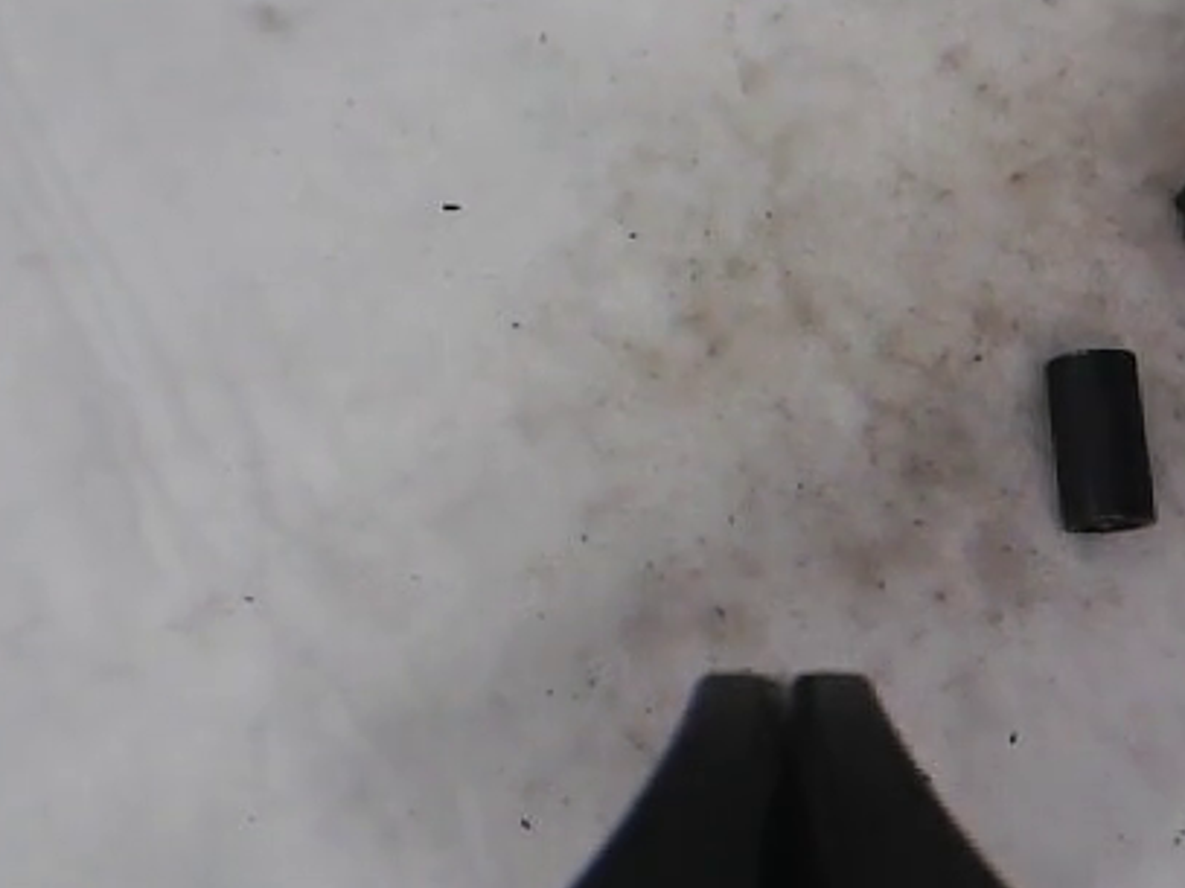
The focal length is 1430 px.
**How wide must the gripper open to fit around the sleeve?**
0.02 m

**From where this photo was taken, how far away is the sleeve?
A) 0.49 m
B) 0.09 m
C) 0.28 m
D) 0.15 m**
C) 0.28 m

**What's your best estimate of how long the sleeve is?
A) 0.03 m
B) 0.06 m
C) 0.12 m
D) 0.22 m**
A) 0.03 m

